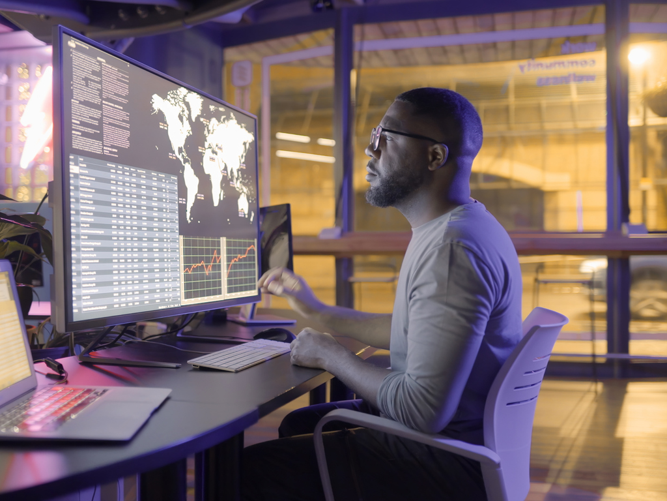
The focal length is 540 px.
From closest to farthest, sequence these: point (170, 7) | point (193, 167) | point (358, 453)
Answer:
1. point (358, 453)
2. point (193, 167)
3. point (170, 7)

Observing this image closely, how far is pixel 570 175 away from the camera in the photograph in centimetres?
479

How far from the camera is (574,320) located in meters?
4.58

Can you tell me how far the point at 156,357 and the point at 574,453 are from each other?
223 cm

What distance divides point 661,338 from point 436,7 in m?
3.27

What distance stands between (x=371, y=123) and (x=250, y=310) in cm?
328

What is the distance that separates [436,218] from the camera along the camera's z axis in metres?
1.20

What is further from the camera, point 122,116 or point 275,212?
point 275,212

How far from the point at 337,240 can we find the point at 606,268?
2.13 metres

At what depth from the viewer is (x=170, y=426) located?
724 millimetres

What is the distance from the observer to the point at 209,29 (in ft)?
16.6

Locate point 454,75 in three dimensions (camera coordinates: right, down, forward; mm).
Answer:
(1098, -1588, 4998)

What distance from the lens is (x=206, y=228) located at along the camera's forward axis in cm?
137

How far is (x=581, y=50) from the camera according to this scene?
15.0 ft

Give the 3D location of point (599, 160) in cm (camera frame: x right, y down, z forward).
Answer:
(219, -74, 458)

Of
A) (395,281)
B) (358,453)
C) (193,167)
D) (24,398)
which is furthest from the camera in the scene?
(395,281)

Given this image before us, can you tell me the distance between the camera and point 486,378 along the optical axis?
3.37 feet

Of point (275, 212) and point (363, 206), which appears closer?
point (275, 212)

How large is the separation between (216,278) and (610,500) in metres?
1.80

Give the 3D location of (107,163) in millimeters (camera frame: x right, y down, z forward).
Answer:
(-443, -171, 1048)

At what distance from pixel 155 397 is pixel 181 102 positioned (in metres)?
0.74

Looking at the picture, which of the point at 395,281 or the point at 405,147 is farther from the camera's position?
the point at 395,281

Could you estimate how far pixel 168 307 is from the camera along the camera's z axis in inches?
48.4
